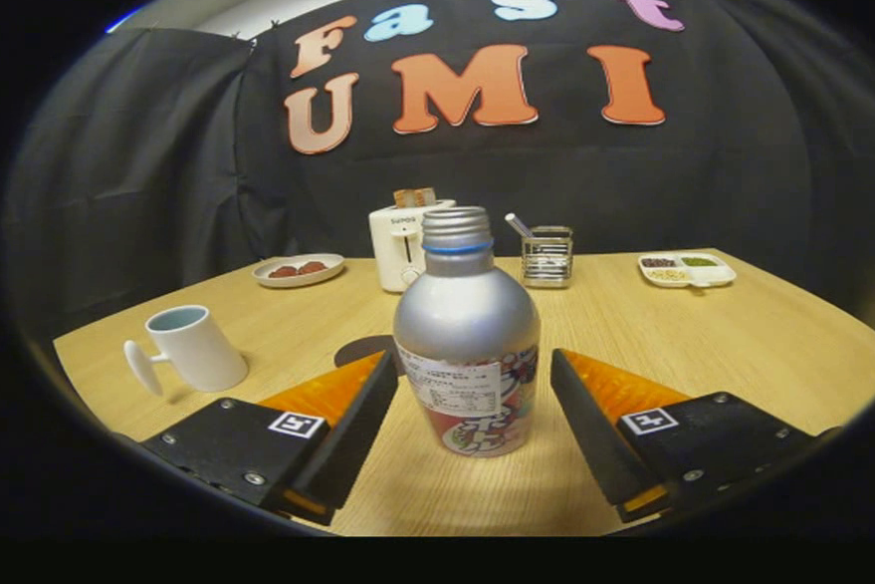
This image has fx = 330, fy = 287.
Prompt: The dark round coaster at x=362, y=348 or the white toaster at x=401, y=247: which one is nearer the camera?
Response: dark round coaster

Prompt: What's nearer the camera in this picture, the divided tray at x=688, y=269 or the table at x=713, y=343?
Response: table

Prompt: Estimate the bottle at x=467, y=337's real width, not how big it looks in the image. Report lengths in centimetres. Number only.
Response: 7.2

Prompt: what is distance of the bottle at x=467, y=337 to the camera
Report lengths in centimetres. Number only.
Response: 13.9

